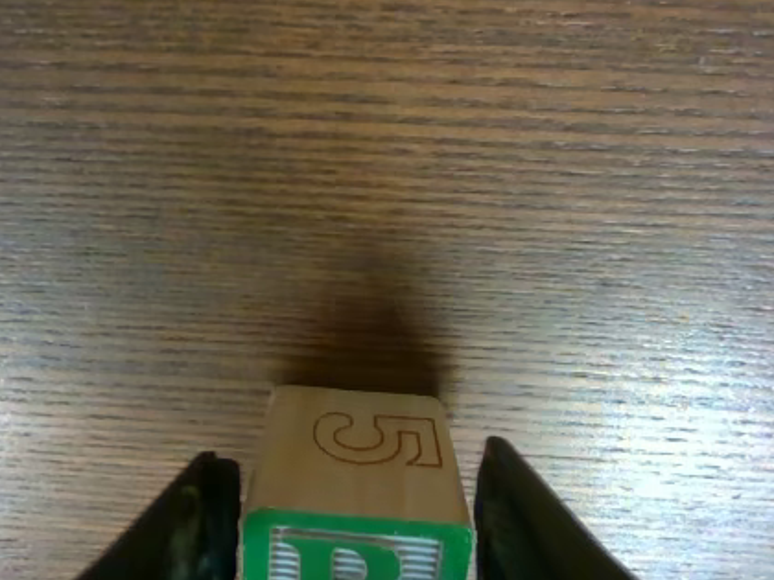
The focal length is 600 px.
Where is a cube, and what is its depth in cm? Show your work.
Pixel: (358, 536)
Edges: (247, 494), (461, 494)
Size in pixels = 461 − 247 = 214 px
Physical size ≈ 2.9 cm
Depth = focal length × physical size / size in pixels = 600 × 2.9 / 214 = 8.1 cm
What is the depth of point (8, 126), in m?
0.092
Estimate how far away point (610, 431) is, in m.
0.107
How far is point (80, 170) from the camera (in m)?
0.094
